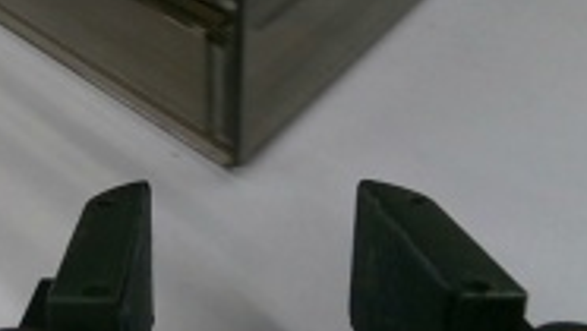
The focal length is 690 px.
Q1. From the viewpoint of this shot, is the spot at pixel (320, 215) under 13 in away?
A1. yes

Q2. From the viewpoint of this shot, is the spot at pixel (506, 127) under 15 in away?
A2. yes

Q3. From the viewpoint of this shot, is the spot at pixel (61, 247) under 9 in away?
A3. yes

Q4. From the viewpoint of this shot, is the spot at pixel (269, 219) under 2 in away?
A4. no

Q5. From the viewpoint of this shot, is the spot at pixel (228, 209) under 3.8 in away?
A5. no

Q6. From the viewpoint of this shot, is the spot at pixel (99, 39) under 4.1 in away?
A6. no

